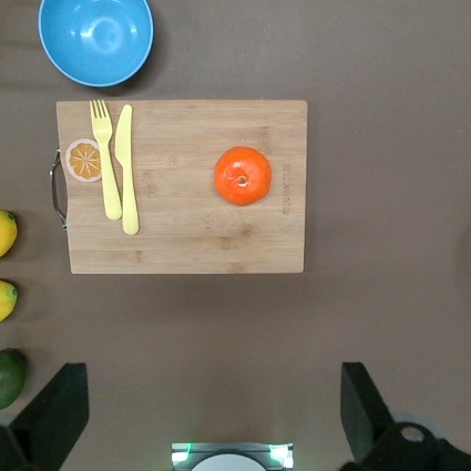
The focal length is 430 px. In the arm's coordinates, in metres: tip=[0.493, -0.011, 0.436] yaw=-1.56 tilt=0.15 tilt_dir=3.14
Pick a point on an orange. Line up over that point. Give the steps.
Orange: pixel (243, 169)
Going straight down, the gripper lands at: (234, 189)
Error right in the picture ~ 0.011 m
Error up in the picture ~ 0.025 m
Picture right, in the arm's axes = (cos(yaw), sin(yaw)) = (cos(-1.56), sin(-1.56)) = (0.011, -1.000)
Picture up, in the arm's axes = (-sin(yaw), cos(yaw)) = (1.000, 0.011)
Move = error right * picture right + error up * picture up = 0.011 * (0.011, -1.000) + 0.025 * (1.000, 0.011) = (0.025, -0.011) m
Target = tip + move = (0.493, -0.011) + (0.025, -0.011) = (0.518, -0.022) m
Distance to move = sqrt(0.025**2 + (-0.011)**2) = 0.027 m
Lined up already (within 0.02 m)? 0.027 >= 0.02, so no
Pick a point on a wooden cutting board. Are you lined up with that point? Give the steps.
Wooden cutting board: pixel (193, 233)
Going straight down, the gripper lands at: (234, 189)
Error right in the picture ~ -0.060 m
Error up in the picture ~ -0.070 m
Picture right, in the arm's axes = (cos(yaw), sin(yaw)) = (cos(-1.56), sin(-1.56)) = (0.011, -1.000)
Picture up, in the arm's axes = (-sin(yaw), cos(yaw)) = (1.000, 0.011)
Move = error right * picture right + error up * picture up = -0.060 * (0.011, -1.000) + (-0.070) * (1.000, 0.011) = (-0.071, 0.059) m
Target = tip + move = (0.493, -0.011) + (-0.071, 0.059) = (0.422, 0.048) m
Distance to move = sqrt((-0.071)**2 + 0.059**2) = 0.092 m
Lined up (within 0.02 m)? 0.092 >= 0.02, so no
